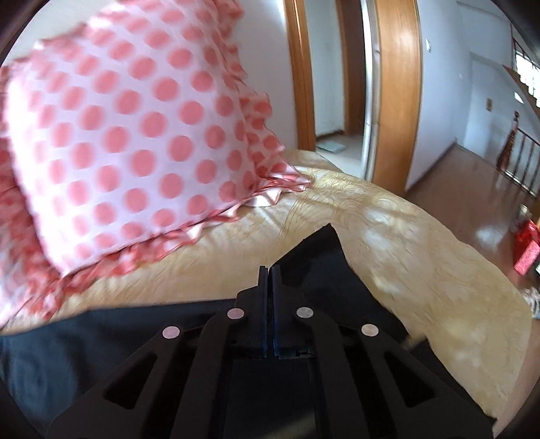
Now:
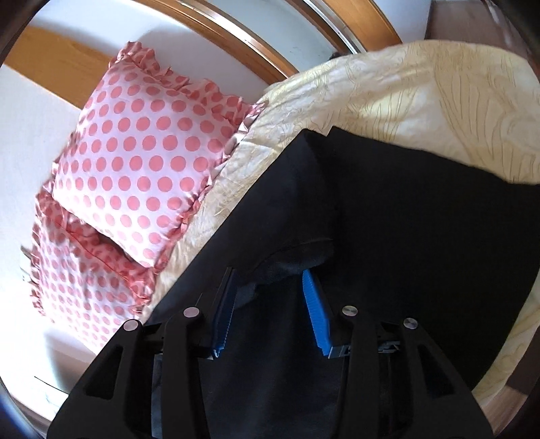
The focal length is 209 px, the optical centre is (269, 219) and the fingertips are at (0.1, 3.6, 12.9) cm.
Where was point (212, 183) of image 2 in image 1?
[195, 239]
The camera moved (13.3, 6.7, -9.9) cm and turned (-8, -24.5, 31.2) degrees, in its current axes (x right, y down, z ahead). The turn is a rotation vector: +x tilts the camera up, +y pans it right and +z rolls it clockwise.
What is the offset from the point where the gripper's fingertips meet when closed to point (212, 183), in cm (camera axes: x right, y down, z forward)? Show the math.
Match in image 1: (195, 239)
Lens distortion: small
With the camera's turn undone = (195, 239) rotated by (8, 24.5, -31.2) degrees = (296, 221)
Disparity in x = 296 - 212 = 84 px
Pixels from centre = 296 - 269 = 27 px
Depth = (focal length * move right - pixels from centre * move ahead) / disparity = (209 * 13.3 - 27 * (-9.9)) / 84 = (2779.7 - (-267.3)) / 84 = 3047 / 84 = 36.3 cm
Right of the camera ~ -10.2 cm
Down from the camera ~ -6.4 cm
From the fingertips = (right, down, depth) - fingertips = (-10.2, -6.4, 36.3) - (0.1, 3.6, 12.9) = (-10.3, -10.0, 23.4) cm
Is that point where the fingertips would close? no
